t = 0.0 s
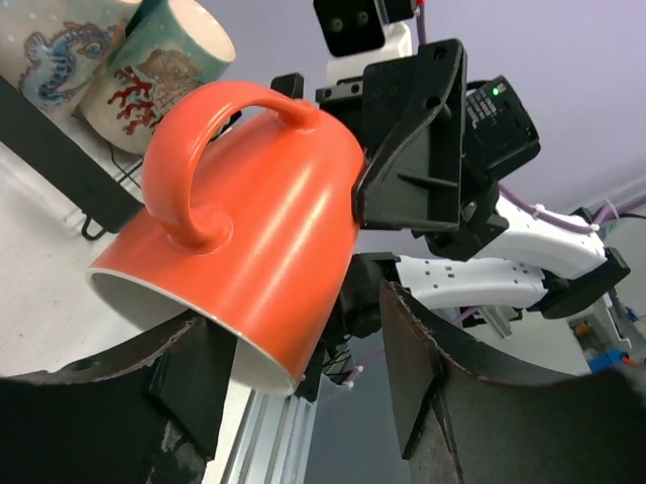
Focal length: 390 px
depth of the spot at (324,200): 141 millimetres
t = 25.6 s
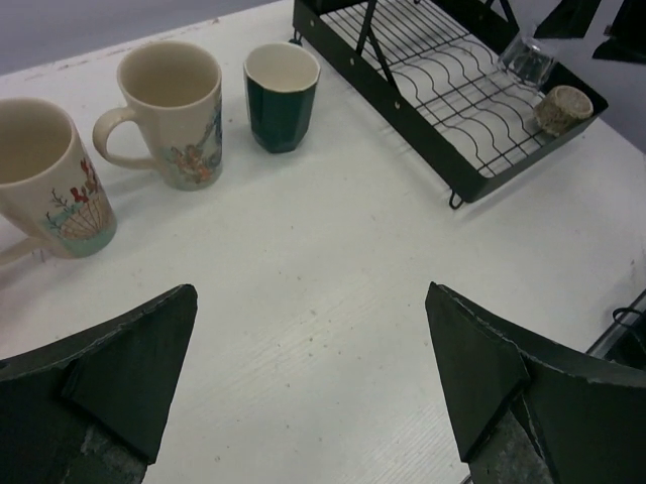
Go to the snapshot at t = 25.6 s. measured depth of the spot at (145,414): 106 millimetres
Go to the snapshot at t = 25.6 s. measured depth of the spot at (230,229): 449 millimetres
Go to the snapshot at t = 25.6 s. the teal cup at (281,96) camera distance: 415 millimetres
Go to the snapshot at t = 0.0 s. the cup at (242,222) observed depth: 125 millimetres
